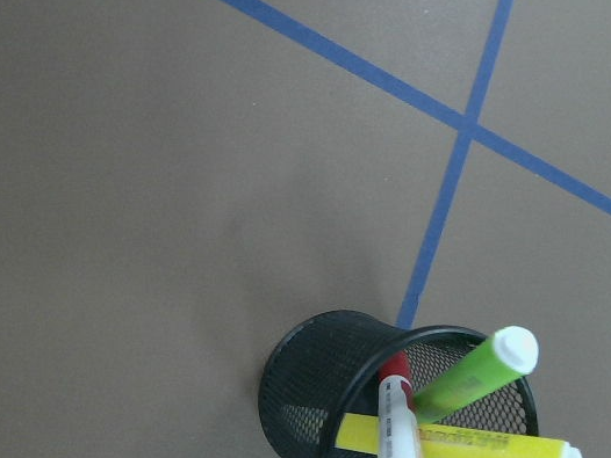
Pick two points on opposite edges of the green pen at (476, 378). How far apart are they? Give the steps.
Real size ≈ 1.4 cm
Edges: (465, 356), (485, 395)
Size in pixels = √((485 − 465)² + (395 − 356)²) = 44 px
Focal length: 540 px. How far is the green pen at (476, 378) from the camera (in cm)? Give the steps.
Depth = focal length × real size / size in pixels = 540 × 1.4 / 44 = 17.2 cm
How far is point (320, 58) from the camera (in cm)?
27.4
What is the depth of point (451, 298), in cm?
30.2
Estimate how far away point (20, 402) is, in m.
0.217
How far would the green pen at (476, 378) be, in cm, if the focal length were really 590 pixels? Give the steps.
Depth = focal length × real size / size in pixels = 590 × 1.4 / 44 = 18.8 cm
